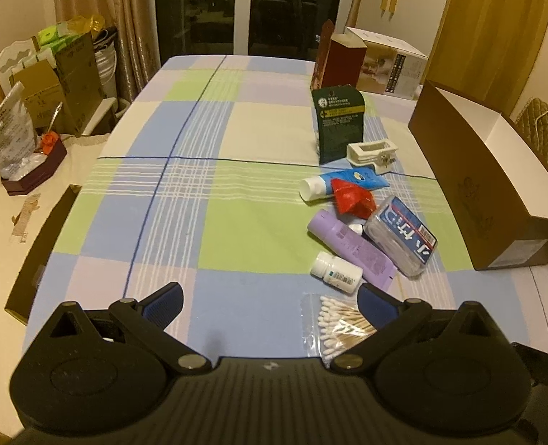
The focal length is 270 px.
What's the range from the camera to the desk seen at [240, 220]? 300 millimeters
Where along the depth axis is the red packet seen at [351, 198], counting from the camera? 295 millimeters
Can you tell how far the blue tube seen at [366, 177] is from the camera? 356 millimeters
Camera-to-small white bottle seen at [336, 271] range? 243 millimeters
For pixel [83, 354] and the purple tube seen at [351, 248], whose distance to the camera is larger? The purple tube seen at [351, 248]
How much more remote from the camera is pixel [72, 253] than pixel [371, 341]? 177 millimeters
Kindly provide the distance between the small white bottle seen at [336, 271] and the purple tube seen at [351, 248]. 37 millimeters
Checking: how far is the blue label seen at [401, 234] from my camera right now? 260 millimeters
